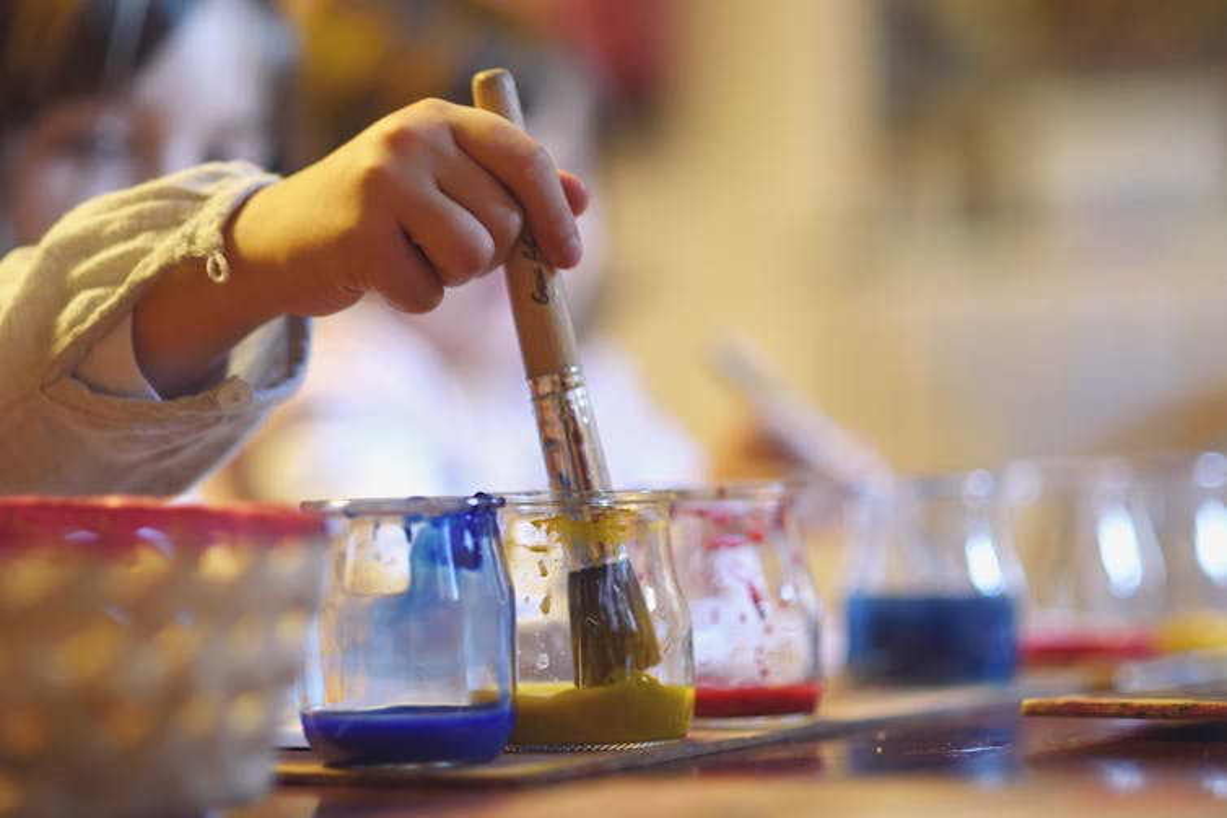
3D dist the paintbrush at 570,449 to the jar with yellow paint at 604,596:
2 inches
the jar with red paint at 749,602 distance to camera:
39 inches
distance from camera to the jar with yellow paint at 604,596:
35 inches
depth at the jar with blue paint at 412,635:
33 inches
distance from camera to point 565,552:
35 inches
